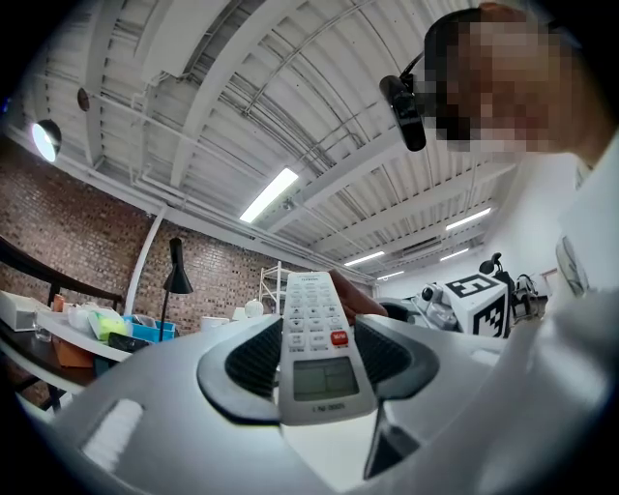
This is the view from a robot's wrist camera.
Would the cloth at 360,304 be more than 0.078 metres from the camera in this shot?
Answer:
Yes
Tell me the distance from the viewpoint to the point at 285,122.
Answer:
1.44 metres
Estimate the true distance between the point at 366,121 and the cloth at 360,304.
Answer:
2.16 metres
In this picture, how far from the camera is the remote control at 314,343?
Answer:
0.08 metres
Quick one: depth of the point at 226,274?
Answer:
2.41 metres
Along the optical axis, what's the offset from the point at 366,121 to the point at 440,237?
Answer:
2.44 metres
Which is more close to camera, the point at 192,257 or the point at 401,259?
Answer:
The point at 192,257
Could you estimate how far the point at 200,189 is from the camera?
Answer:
2.15 metres
